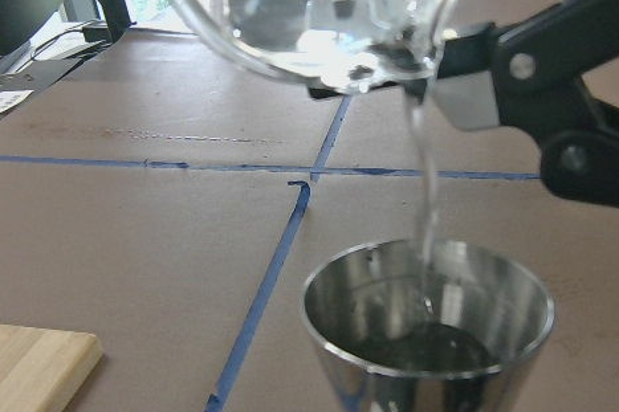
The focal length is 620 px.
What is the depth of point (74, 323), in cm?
42.2
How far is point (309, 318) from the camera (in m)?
0.173
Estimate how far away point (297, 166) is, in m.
0.596
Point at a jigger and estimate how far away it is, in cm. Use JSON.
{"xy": [428, 353], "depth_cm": 19.2}
